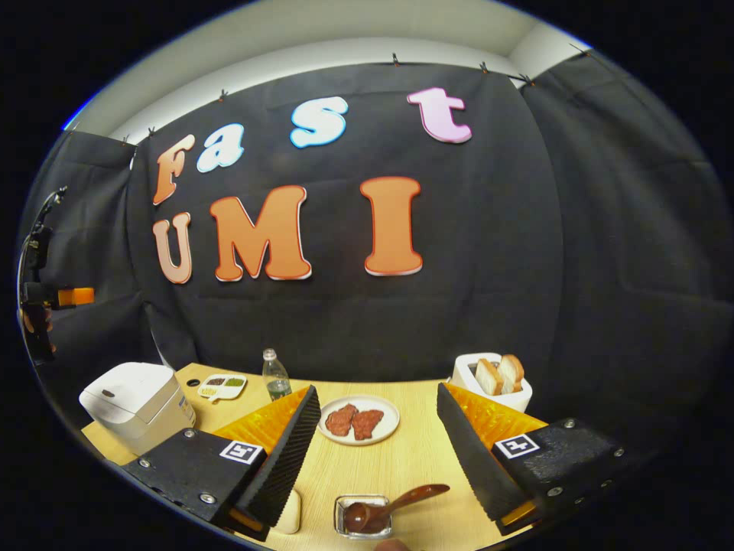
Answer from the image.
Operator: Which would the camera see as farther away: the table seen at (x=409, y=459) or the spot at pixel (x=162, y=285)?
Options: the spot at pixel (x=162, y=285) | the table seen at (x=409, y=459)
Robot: the spot at pixel (x=162, y=285)
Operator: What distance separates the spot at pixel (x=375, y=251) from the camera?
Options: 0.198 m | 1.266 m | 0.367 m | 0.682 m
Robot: 0.682 m
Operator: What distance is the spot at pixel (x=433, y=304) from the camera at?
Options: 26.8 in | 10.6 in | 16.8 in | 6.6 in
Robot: 26.8 in
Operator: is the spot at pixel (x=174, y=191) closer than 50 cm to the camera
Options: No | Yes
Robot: No
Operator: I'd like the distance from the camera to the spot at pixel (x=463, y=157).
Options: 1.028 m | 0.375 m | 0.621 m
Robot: 0.621 m
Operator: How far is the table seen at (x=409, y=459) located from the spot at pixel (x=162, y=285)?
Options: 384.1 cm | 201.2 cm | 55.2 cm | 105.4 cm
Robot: 105.4 cm
